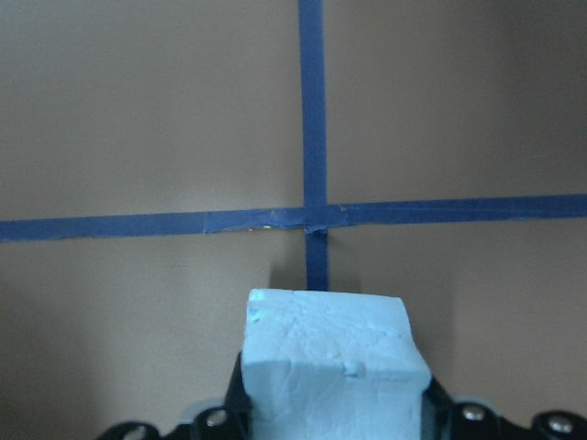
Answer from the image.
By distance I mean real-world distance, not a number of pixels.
Between point <35, 382> and point <39, 195>, the distance is 9.0 cm.
The distance from the camera to point <471, 360> comes out to 18.7 cm.
The photo places point <185, 205> at a depth of 18.8 cm.
Along the camera's viewing axis, point <39, 195> is 19.2 cm out.
The Euclidean distance from point <471, 360> to point <82, 32> measures 22.3 cm.
